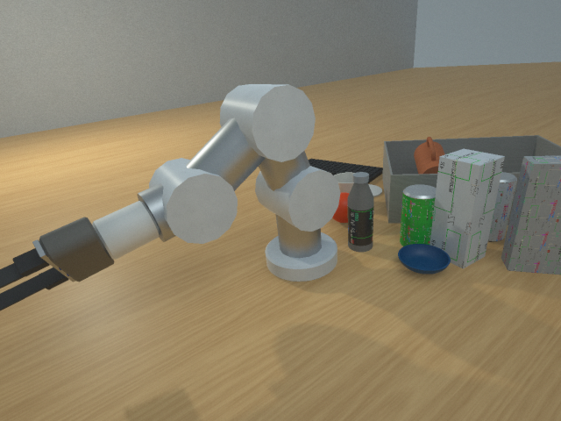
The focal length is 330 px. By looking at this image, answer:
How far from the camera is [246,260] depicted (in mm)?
690

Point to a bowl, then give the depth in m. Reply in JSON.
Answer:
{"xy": [423, 258], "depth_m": 0.628}

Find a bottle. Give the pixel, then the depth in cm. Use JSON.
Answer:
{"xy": [360, 214], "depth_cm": 63.8}

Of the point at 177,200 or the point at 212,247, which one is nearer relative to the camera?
the point at 177,200

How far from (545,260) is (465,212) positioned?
0.15 meters

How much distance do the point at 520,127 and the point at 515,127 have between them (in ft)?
0.05

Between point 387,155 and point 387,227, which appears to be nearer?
point 387,227

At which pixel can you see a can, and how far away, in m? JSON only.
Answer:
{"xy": [417, 214], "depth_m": 0.619}

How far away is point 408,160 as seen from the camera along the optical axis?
38.92 inches

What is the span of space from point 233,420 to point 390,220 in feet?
1.79

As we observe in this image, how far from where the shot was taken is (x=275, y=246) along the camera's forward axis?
663 mm

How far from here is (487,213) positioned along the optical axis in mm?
571

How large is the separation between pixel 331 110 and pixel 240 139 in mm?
1966

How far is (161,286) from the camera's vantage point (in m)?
0.64

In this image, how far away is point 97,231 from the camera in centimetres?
44.3

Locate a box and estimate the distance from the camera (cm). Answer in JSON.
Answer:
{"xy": [465, 203], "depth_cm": 55.1}

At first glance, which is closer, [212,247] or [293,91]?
[293,91]

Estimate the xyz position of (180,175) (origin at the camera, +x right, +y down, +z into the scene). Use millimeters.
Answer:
(-146, -50, 476)

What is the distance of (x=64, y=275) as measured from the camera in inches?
18.29

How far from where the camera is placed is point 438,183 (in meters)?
0.59

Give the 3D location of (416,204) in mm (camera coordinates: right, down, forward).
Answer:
(255, -11, 612)
